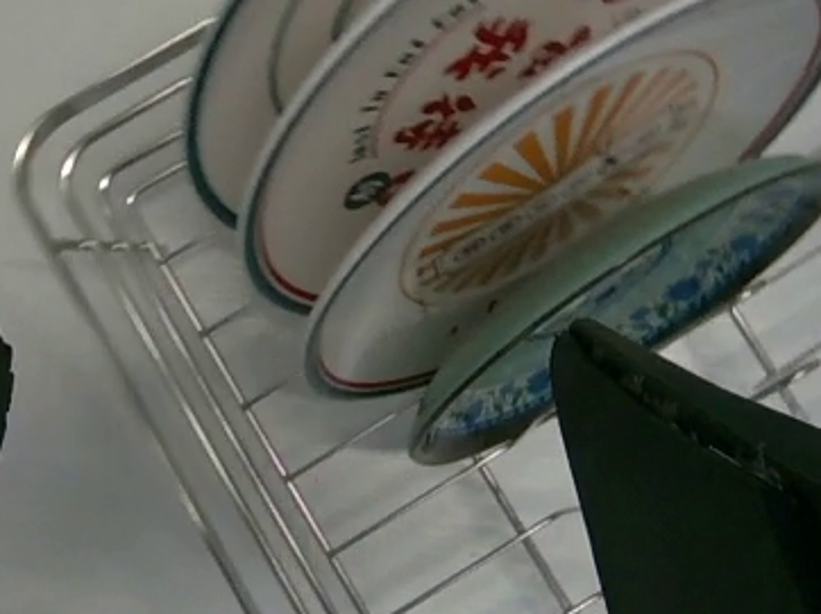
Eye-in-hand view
Considering only the image, should the dish rack at (422,601) be slid left or right to align with the gripper?
Answer:
Left.
Which way, left or right, should the small teal-patterned plate at (638,295) be dragged across the image to reach the dish rack at (422,601)?
Answer:
Left.
Image-space vertical direction needed to move the small teal-patterned plate at (638,295) onto the dish rack at (422,601): up or down?
Answer:
Down.
Is 6 cm forward too short, in the sense that the gripper's fingertips would stop short of the dish rack at (422,601)? Answer yes or no.
Answer:
No.
